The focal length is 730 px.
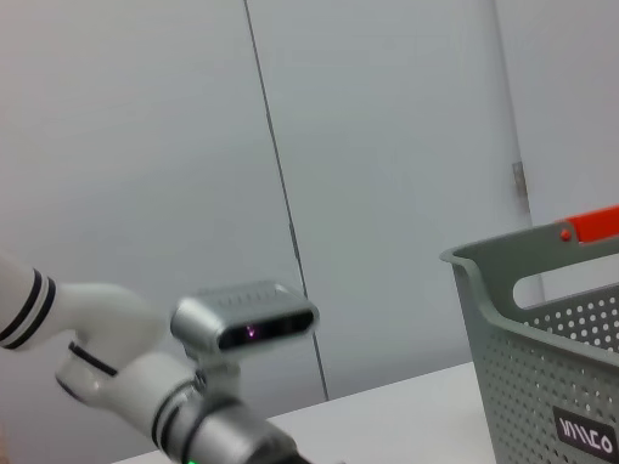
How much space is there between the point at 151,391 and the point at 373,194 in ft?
1.561

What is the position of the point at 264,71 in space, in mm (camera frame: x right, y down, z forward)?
(-55, -196, 893)

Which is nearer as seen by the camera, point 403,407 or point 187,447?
point 187,447

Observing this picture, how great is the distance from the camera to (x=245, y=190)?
2.970 ft

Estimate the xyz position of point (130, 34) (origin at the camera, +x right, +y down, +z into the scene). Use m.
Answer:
(-0.210, -0.233, 0.867)

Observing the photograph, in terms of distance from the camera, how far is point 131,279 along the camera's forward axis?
894mm

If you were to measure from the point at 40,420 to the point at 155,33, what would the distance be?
48.1cm

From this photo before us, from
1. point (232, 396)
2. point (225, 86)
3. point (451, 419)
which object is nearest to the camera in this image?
point (232, 396)

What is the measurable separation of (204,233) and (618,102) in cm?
48.4

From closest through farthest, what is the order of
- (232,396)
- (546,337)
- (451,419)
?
(546,337) → (232,396) → (451,419)

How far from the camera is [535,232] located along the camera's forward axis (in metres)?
0.611

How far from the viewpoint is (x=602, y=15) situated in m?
0.753

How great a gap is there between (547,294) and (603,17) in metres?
0.365

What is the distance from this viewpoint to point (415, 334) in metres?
0.953

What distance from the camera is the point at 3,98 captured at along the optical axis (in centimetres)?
85.6

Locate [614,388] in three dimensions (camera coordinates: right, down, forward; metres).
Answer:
(0.160, 0.082, 0.393)

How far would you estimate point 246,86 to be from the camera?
2.927 feet

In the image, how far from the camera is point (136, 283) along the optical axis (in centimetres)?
89.5

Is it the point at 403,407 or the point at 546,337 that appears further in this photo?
the point at 403,407

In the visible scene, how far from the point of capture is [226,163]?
35.39 inches

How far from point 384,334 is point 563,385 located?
51.4cm

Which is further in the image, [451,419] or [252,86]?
[252,86]

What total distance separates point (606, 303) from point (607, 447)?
239mm
